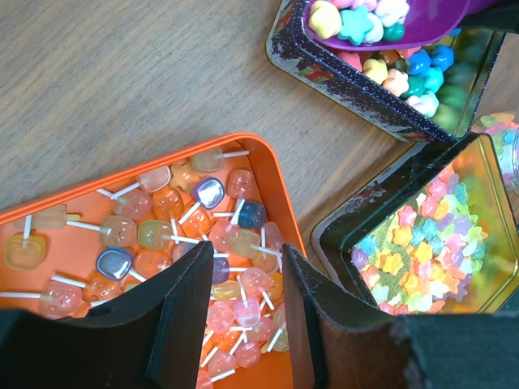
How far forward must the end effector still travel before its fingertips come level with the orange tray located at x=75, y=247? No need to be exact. Roughly 0.03 m.
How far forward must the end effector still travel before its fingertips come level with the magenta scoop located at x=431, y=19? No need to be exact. Roughly 0.17 m.
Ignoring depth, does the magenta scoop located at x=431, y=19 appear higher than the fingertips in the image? Yes.
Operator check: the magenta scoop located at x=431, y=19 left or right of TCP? Hmm, right.
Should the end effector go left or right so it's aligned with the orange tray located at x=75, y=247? Left, that's it.
